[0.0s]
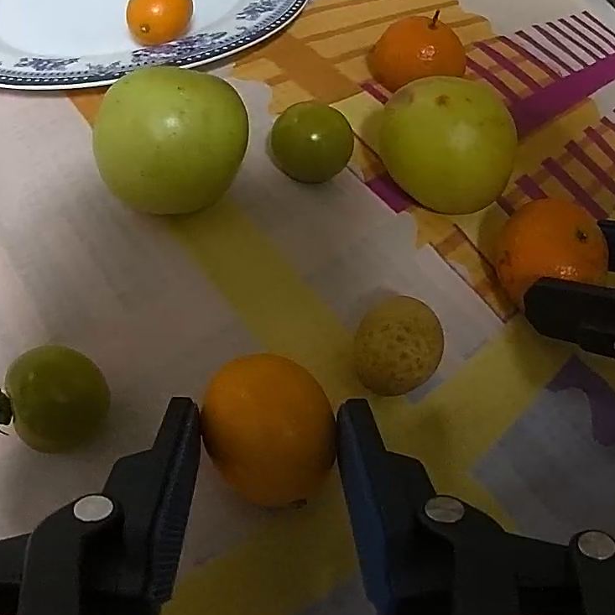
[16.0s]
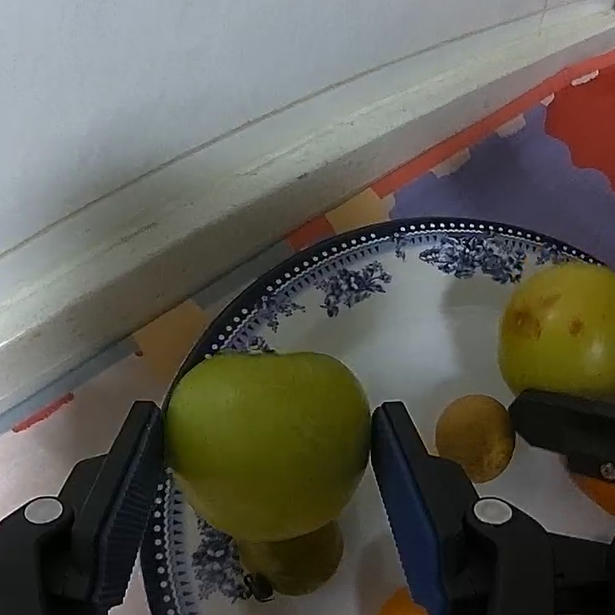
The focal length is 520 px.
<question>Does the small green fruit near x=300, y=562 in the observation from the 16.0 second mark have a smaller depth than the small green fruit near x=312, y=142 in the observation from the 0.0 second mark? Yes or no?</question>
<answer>Yes</answer>
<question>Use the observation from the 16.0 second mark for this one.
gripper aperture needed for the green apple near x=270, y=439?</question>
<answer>About 4.4cm</answer>
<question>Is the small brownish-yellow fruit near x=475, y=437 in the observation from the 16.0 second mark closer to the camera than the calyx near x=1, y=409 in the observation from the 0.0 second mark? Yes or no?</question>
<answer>No</answer>
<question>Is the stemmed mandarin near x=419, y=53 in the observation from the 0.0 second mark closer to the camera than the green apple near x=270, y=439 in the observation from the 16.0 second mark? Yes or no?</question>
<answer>No</answer>
